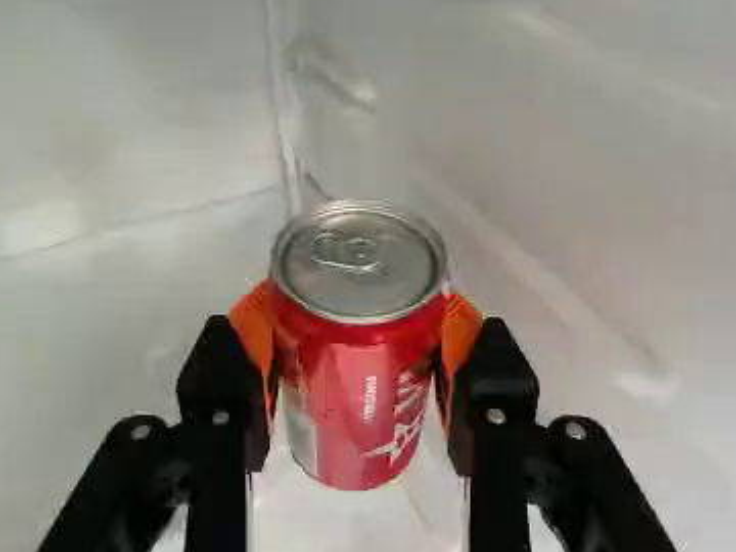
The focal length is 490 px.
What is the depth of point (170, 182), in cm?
33.2
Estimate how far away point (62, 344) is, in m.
0.343
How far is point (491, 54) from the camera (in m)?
0.176
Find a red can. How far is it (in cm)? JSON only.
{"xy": [358, 266], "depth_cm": 14.5}
